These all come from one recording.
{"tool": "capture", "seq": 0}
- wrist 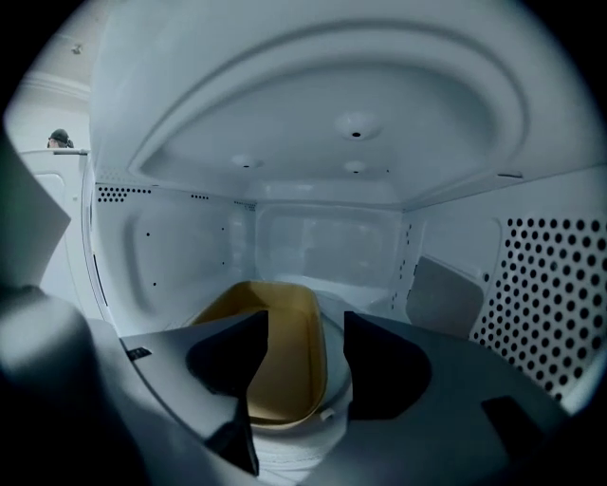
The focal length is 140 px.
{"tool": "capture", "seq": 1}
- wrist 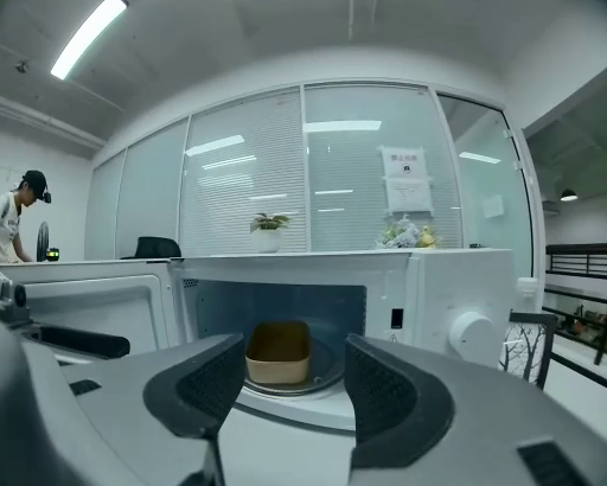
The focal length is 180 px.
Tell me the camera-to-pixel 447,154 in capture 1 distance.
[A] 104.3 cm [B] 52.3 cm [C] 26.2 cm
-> A
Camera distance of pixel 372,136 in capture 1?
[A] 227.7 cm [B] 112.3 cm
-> B
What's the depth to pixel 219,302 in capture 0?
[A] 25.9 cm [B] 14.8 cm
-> B
